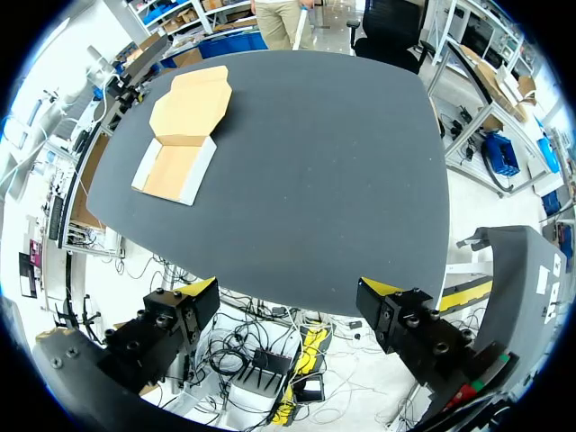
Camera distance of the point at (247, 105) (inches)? Around 15.6 in
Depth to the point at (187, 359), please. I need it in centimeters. Around 76.3 cm
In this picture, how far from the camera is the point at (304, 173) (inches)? Around 13.0 in
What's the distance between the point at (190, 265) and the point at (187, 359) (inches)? Around 38.4 in
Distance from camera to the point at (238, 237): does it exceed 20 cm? Yep
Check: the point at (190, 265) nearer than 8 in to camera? Nope
